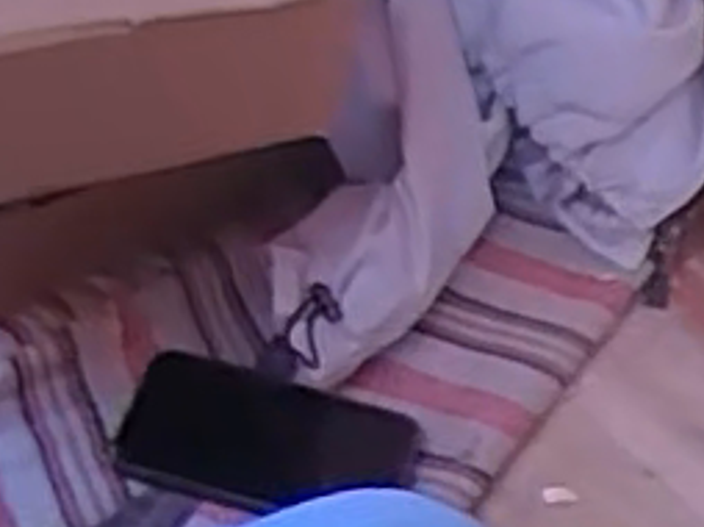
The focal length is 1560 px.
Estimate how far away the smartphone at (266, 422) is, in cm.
81.7
